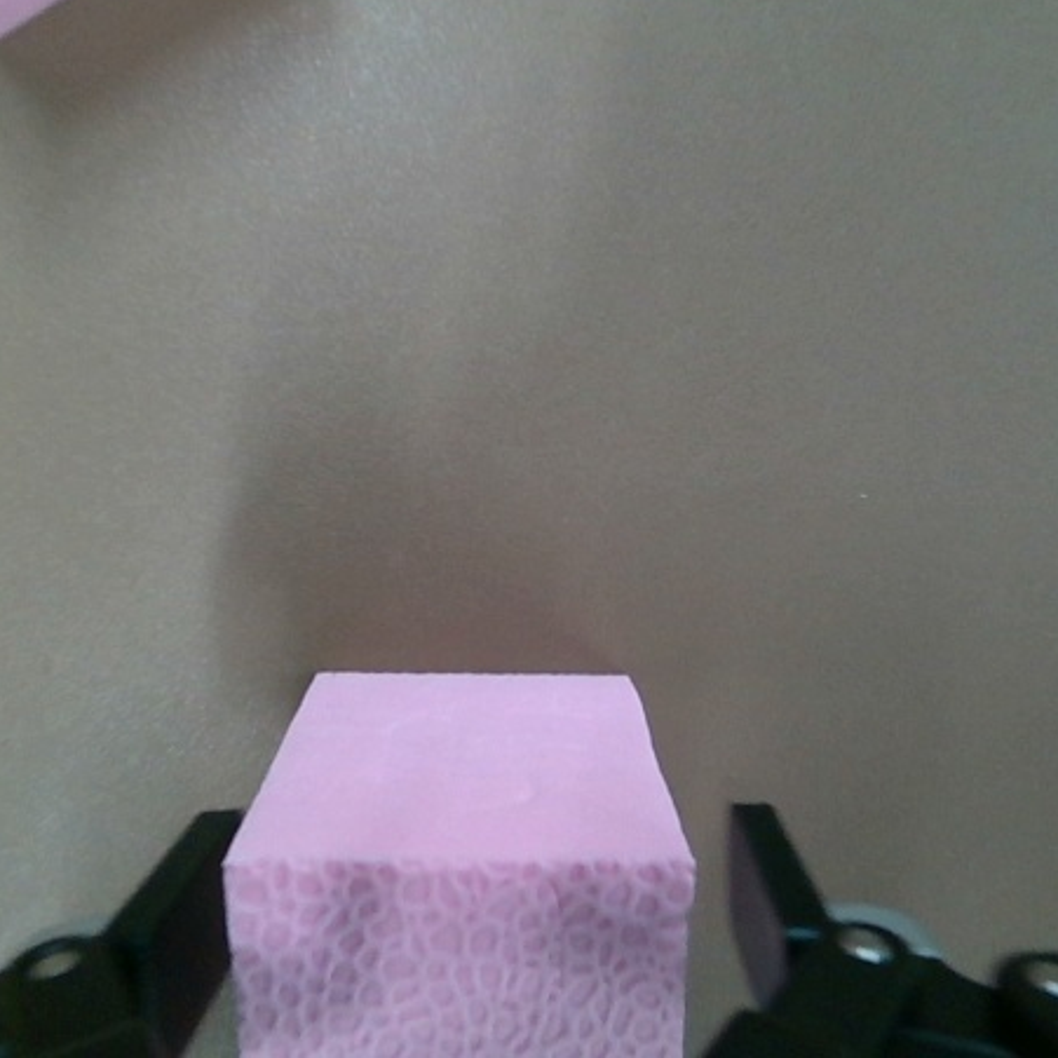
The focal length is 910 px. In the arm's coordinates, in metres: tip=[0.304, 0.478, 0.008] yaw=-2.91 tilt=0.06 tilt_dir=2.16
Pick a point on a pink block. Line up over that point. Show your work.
Pink block: pixel (460, 864)
Spot straight below the gripper: (487, 829)
Error right in the image ≈ -0.001 m
Error up in the image ≈ 0.024 m, ignoring height (the point only appears below the landing spot because of the viewpoint)
Image right, in the arm's axes = (cos(yaw), sin(yaw)) = (cos(-2.91), sin(-2.91)) = (-0.973, -0.230)
Image up, in the arm's axes = (-sin(yaw), cos(yaw)) = (0.230, -0.973)
Move = error right × image right + error up × image up = -0.001 × (-0.973, -0.230) + 0.024 × (0.230, -0.973) = (0.006, -0.023) m
Goal = tip + move = (0.304, 0.478) + (0.006, -0.023) = (0.310, 0.455) m
Length of the move = √(0.006² + (-0.023)²) = 0.024 m
Lined up already (within 0.02 m)? 0.024 ≥ 0.02, so no
